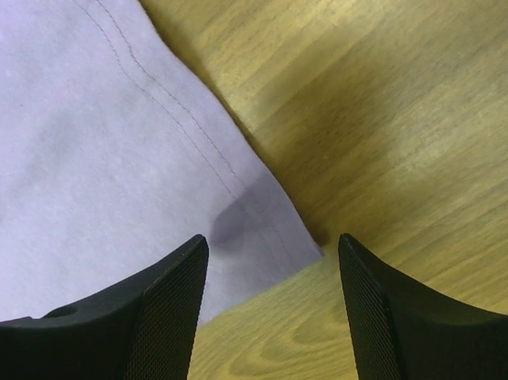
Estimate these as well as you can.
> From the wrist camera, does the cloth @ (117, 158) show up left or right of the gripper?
Left
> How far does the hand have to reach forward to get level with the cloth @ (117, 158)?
30 mm
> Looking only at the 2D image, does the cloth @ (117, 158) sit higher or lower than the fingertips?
Higher
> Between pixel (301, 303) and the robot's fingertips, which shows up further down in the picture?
Pixel (301, 303)
